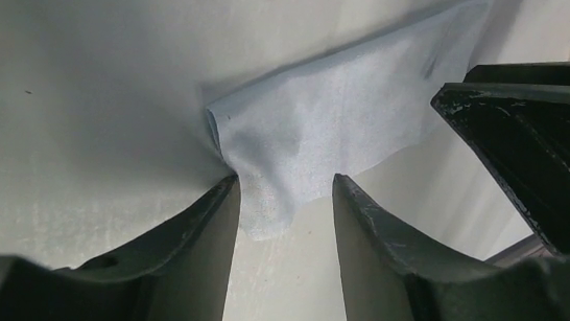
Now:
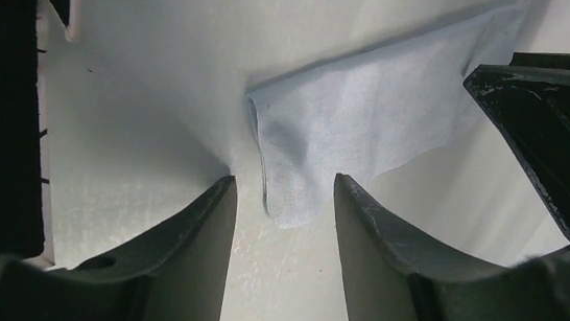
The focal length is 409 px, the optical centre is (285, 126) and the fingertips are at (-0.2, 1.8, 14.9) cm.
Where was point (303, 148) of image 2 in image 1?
[271, 157]
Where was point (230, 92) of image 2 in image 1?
[187, 105]
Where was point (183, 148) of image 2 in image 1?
[140, 167]
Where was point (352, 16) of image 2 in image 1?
[312, 19]
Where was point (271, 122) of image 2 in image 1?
[234, 134]
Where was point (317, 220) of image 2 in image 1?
[292, 229]
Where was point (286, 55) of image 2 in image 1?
[245, 64]
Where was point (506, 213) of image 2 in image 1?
[480, 208]
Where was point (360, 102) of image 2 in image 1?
[327, 107]
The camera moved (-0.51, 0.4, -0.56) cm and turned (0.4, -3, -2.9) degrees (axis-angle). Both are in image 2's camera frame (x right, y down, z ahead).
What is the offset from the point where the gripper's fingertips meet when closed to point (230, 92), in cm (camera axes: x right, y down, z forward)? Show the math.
In image 1: (187, 105)
Lens distortion: small
Corrected for the turn = (187, 105) rotated by (-0.4, 3, 2.9) degrees = (211, 104)
Parallax in x = 211 - 230 = -19 px
Pixels from centre = 211 - 285 = -74 px
Depth = (focal length × move right - pixels from centre × move ahead) / parallax = (409 × (-0.51) - (-74) × (-0.56)) / (-19) = (-208.59 - 41.44) / (-19) = -250.03 / (-19) = 13.2 cm
Right of the camera = (x - centre x) × depth / focal length = (230 - 285) × 13.2 / 409 = -1.8 cm
Down from the camera = (y - centre y) × depth / focal length = (92 - 126) × 13.2 / 409 = -1.1 cm
Offset = (right, down, depth) - fingertips = (-1.8, -1.1, 13.2) - (-0.2, 1.8, 14.9) = (-1.6, -2.9, -1.7) cm
Would the fingertips close on that exact spot? no
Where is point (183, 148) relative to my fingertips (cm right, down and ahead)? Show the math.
In image 1: (140, 167)
Lens distortion: small
Corrected for the turn = (140, 167) rotated by (-0.4, 3, 2.9) degrees = (162, 162)
Parallax in x = 162 - 183 = -21 px
Pixels from centre = 162 - 285 = -123 px
Depth = (focal length × move right - pixels from centre × move ahead) / parallax = (409 × (-0.51) - (-123) × (-0.56)) / (-21) = (-208.59 - 68.88) / (-21) = -277.47 / (-21) = 13.2 cm
Right of the camera = (x - centre x) × depth / focal length = (183 - 285) × 13.2 / 409 = -3.3 cm
Down from the camera = (y - centre y) × depth / focal length = (148 - 126) × 13.2 / 409 = 0.7 cm
Offset = (right, down, depth) - fingertips = (-3.3, 0.7, 13.2) - (-0.2, 1.8, 14.9) = (-3.1, -1.1, -1.7) cm
Would the fingertips close on that exact spot? no
